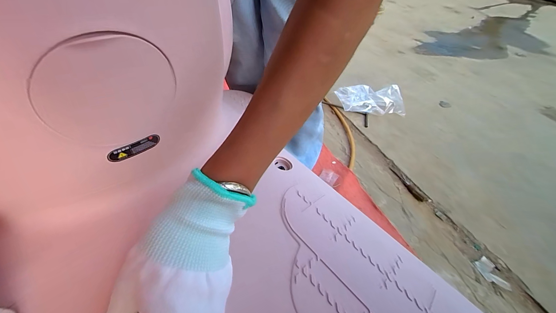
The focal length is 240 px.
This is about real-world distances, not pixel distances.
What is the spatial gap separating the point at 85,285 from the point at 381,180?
2.603ft

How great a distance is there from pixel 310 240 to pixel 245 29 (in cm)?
31.1

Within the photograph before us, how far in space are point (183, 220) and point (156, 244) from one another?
2.0 cm

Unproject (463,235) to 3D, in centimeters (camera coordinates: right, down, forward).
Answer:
(51.9, 22.2, 67.0)

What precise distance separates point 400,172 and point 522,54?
1.72 m

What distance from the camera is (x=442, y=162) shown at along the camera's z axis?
87.0 centimetres

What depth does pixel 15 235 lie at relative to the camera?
0.21m

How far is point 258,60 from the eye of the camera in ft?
1.32

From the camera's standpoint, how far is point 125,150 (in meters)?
0.20

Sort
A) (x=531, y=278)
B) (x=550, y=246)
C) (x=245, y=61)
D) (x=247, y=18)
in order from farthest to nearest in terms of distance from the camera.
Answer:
(x=550, y=246) → (x=531, y=278) → (x=245, y=61) → (x=247, y=18)

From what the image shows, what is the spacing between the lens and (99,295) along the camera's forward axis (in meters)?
0.20

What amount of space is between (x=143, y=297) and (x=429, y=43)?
2.21 m

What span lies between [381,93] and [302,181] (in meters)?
1.00

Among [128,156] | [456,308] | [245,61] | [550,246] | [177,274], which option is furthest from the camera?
[550,246]

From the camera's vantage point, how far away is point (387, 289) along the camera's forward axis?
8.68 inches

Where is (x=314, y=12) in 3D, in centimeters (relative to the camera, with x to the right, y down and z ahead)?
(2.4, -9.5, 15.8)

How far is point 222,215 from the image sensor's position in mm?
159

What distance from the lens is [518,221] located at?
70.4 cm

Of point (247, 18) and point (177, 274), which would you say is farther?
point (247, 18)

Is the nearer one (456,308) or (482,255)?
(456,308)

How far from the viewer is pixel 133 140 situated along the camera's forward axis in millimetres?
196

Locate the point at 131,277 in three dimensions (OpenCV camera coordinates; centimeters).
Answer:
(-8.7, 7.2, 14.3)

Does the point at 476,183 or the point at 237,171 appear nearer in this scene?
the point at 237,171
